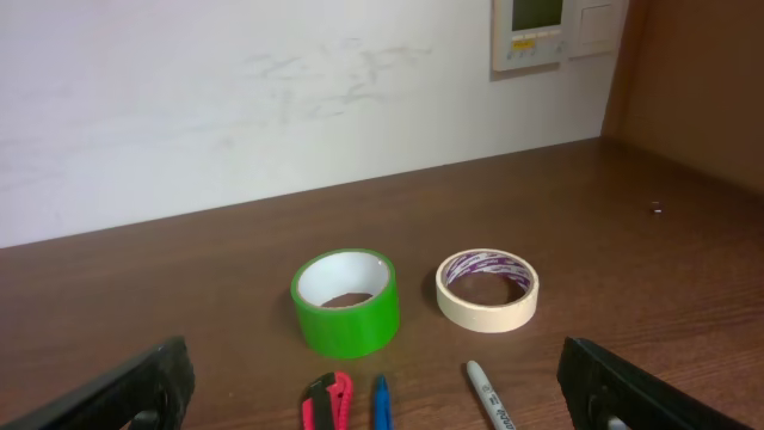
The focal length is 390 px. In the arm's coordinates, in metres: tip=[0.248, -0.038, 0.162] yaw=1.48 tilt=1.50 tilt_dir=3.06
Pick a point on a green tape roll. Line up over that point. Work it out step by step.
Green tape roll: pixel (347, 325)
Spot straight below the gripper: below the picture
Offset right in the picture ≈ -0.041 m
Offset up in the picture ≈ 0.157 m
Picture right, in the arm's axes = (cos(yaw), sin(yaw)) = (cos(1.48), sin(1.48)) = (0.091, 0.996)
Picture up, in the arm's axes = (-sin(yaw), cos(yaw)) = (-0.996, 0.091)
Move = offset right × picture right + offset up × picture up = -0.041 × (0.091, 0.996) + 0.157 × (-0.996, 0.091) = (-0.160, -0.027) m
Goal = tip + move = (0.248, -0.038) + (-0.160, -0.027) = (0.088, -0.065) m
Distance to move = √((-0.160)² + (-0.027)²) = 0.162 m
Lined up already (within 0.02 m)? 0.162 ≥ 0.02, so no
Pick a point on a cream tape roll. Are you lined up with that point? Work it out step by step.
Cream tape roll: pixel (485, 307)
Spot straight below the gripper: below the picture
Offset right in the picture ≈ 0.069 m
Offset up in the picture ≈ 0.177 m
Picture right, in the arm's axes = (cos(yaw), sin(yaw)) = (cos(1.48), sin(1.48)) = (0.091, 0.996)
Picture up, in the arm's axes = (-sin(yaw), cos(yaw)) = (-0.996, 0.091)
Move = offset right × picture right + offset up × picture up = 0.069 × (0.091, 0.996) + 0.177 × (-0.996, 0.091) = (-0.170, 0.085) m
Goal = tip + move = (0.248, -0.038) + (-0.170, 0.085) = (0.078, 0.047) m
Distance to move = √((-0.170)² + 0.085²) = 0.190 m
Lined up (within 0.02 m)? 0.190 ≥ 0.02, so no
